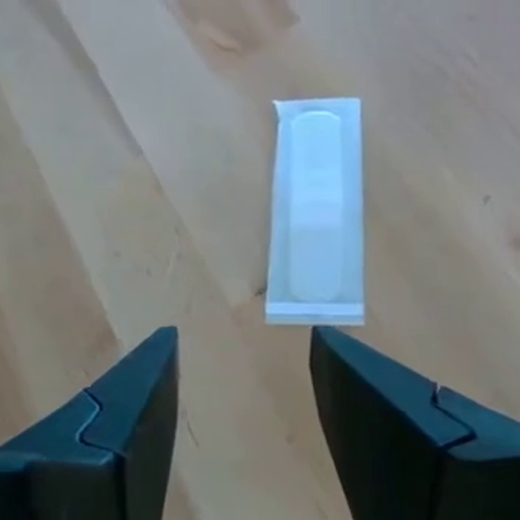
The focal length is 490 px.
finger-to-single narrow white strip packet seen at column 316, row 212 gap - 3.6 in
